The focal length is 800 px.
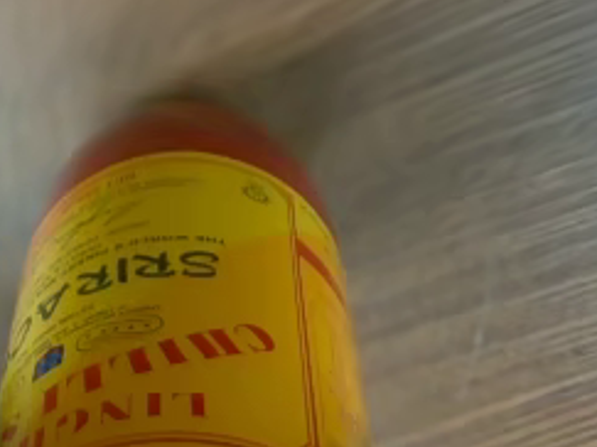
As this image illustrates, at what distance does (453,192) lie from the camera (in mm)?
208

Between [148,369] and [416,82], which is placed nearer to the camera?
[148,369]

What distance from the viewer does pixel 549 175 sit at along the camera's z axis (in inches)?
8.24

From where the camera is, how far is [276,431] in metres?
0.081

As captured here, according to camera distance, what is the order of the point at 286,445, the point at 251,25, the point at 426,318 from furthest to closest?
the point at 426,318 → the point at 251,25 → the point at 286,445

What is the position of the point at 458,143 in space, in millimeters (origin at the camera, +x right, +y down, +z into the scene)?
(38, -20, 203)

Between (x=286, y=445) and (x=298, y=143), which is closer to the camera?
(x=286, y=445)

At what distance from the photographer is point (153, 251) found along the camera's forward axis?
10.0 cm

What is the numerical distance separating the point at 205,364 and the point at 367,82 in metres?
0.123

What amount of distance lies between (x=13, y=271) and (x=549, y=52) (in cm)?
14.4

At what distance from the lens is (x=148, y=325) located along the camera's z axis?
3.48 inches

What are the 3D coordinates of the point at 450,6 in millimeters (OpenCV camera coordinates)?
(34, -50, 188)

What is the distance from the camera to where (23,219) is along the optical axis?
199 mm

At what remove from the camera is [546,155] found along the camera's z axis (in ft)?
0.678

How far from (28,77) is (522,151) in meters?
0.122

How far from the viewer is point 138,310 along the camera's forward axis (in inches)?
3.56

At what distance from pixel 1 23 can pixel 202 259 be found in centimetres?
11.0

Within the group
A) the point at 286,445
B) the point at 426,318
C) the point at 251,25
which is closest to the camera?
the point at 286,445

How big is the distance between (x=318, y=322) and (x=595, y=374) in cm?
16.1

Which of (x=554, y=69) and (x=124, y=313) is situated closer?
(x=124, y=313)

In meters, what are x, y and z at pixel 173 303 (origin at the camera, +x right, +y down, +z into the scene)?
(-0.015, 0.009, 0.091)

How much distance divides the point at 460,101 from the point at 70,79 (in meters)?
0.094

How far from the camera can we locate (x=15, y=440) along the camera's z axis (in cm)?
8.2
